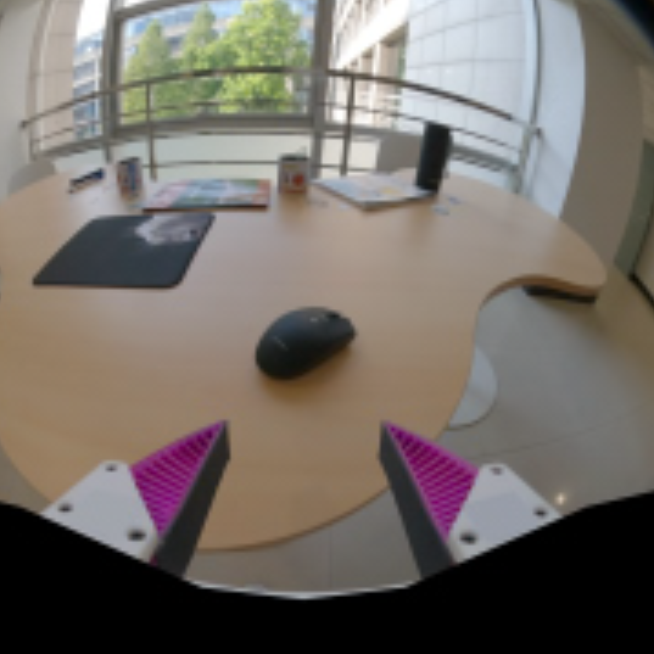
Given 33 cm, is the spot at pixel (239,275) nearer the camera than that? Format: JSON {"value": false}
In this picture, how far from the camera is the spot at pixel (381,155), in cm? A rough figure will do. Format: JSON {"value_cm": 142}
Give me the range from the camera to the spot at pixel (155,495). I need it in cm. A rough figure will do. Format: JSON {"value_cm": 9}
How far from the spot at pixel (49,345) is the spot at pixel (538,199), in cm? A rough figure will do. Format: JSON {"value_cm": 253}
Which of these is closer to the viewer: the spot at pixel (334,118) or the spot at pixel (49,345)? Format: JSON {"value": "spot at pixel (49,345)"}
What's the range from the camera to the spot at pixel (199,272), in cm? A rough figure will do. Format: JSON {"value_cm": 42}
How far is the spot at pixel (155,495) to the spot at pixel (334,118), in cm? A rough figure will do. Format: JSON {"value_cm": 210}
